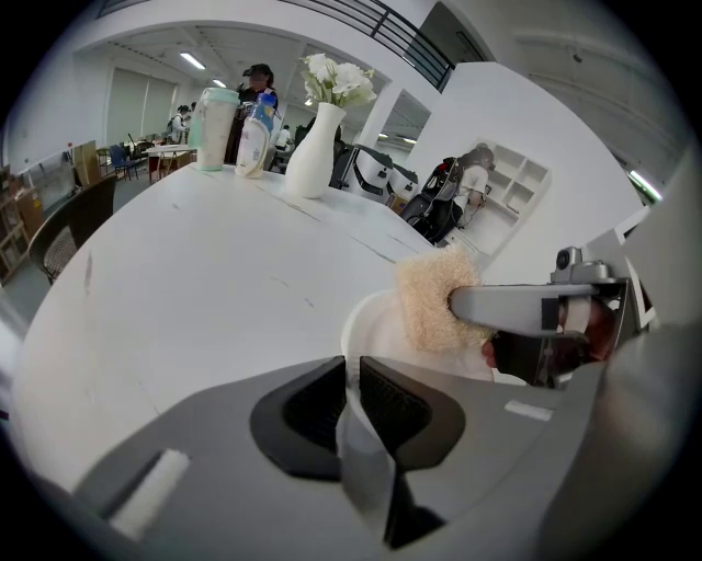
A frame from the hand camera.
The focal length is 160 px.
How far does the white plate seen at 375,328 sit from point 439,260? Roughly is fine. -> 0.08 m
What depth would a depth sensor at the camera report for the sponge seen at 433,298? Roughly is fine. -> 0.12 m
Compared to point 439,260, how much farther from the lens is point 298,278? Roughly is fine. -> 0.04 m
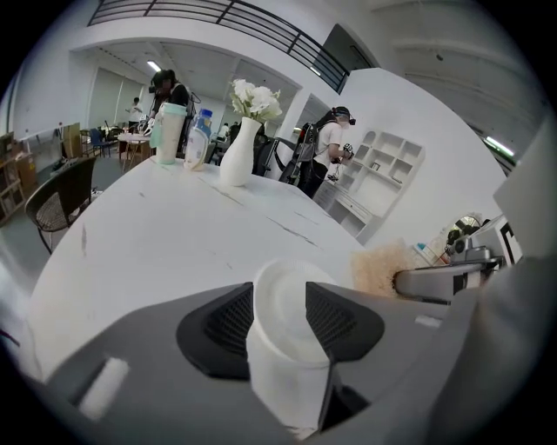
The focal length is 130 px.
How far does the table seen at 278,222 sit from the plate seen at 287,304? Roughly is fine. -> 0.20 m
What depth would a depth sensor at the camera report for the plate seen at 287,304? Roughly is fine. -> 0.15 m
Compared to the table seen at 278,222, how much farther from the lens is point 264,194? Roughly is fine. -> 0.12 m
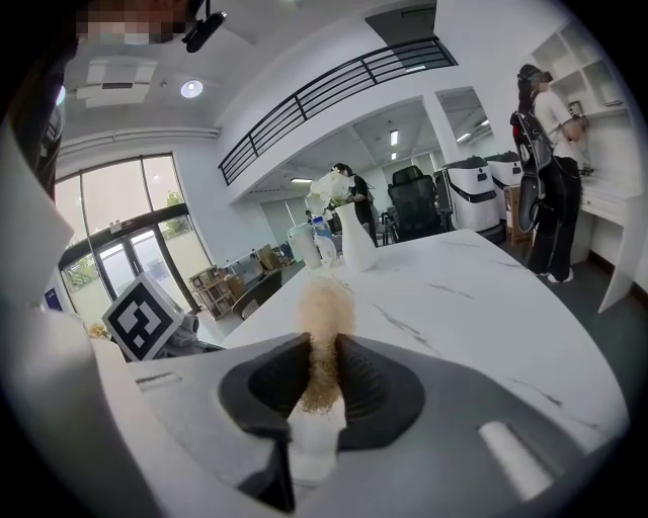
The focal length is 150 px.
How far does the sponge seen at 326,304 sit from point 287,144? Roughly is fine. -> 3.65 m
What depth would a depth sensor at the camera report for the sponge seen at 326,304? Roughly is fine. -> 0.10 m
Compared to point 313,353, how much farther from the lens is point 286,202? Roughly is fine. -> 5.43 m
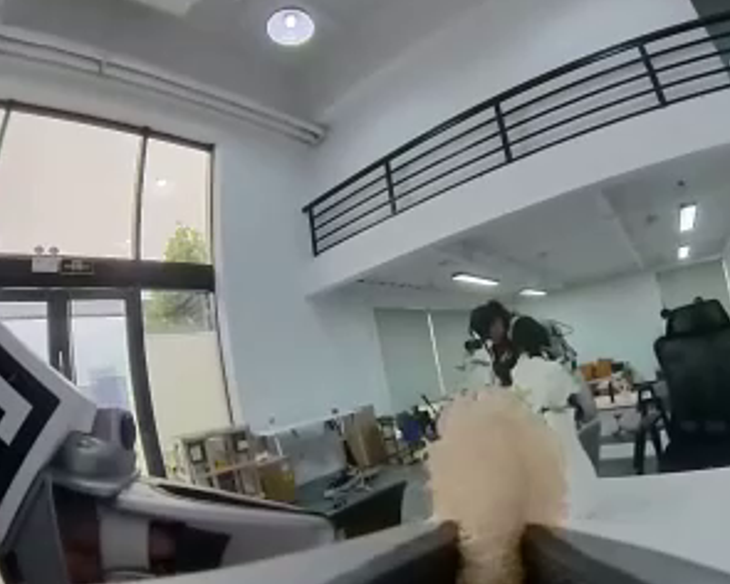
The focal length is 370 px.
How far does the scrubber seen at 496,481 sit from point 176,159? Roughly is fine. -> 5.69 m
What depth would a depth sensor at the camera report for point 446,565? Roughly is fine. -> 0.09 m
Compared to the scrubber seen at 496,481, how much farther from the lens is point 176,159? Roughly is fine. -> 4.80 m
